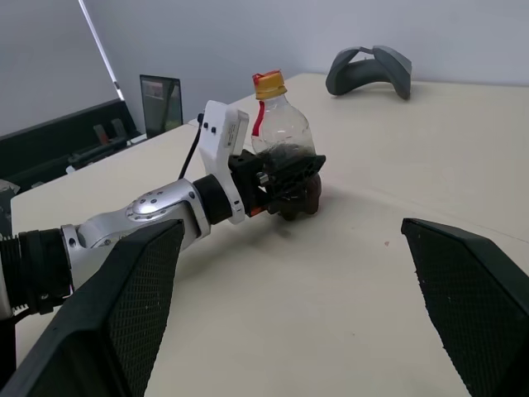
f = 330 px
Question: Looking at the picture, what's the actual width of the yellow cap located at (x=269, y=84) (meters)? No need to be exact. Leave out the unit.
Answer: 0.03

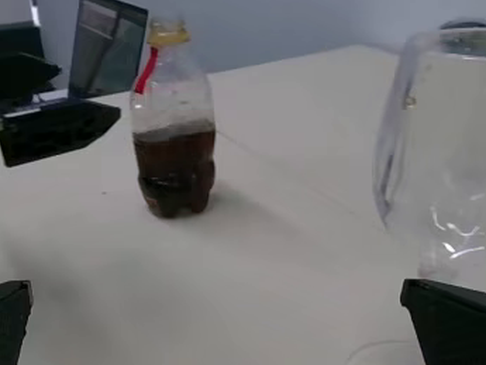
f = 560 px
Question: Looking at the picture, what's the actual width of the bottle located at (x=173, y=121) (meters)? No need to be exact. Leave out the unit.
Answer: 0.06

